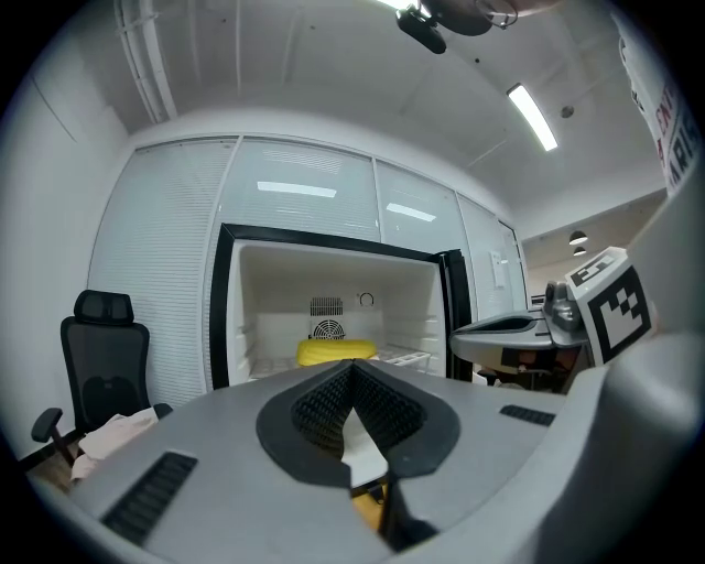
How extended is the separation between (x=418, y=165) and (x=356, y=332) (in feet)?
5.731

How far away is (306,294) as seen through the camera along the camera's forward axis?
1.333ft

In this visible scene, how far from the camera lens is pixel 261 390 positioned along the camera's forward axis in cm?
6.5

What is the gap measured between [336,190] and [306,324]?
3.133 ft

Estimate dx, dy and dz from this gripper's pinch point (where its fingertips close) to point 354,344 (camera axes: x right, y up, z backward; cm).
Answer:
(-0.6, -6.3, -17.8)

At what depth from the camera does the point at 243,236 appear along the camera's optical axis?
18.3 centimetres

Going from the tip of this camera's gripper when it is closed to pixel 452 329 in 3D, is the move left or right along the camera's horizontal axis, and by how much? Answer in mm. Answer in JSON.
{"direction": "right", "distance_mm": 189}

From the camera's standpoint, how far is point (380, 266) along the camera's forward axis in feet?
0.979

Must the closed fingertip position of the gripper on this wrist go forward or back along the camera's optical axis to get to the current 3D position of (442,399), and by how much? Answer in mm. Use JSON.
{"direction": "back", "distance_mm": 53}

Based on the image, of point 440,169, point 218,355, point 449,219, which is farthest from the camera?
point 440,169

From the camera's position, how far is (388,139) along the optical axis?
1347 millimetres

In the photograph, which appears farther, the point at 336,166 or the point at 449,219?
the point at 449,219

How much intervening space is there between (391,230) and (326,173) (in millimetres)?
607

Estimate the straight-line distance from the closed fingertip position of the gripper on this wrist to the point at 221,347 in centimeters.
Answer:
16.3

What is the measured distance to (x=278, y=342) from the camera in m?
0.358

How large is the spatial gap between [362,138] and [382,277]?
1.532 meters

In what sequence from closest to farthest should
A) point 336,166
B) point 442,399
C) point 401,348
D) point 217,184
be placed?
1. point 442,399
2. point 401,348
3. point 217,184
4. point 336,166

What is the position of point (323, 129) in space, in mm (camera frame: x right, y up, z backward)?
(-250, 1265, -1098)

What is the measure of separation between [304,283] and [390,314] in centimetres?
24.9

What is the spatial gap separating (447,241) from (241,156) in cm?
173.5

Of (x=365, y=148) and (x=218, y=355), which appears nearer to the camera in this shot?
(x=218, y=355)

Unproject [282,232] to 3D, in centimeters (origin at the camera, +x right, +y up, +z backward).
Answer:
(-9.3, 6.2, -20.5)

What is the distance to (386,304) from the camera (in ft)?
1.565

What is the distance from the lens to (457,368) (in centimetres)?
27.2

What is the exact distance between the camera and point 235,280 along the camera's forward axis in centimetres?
17.2

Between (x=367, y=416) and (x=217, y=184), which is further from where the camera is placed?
(x=217, y=184)

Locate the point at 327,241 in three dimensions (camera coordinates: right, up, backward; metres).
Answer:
(-0.036, 0.054, -0.231)
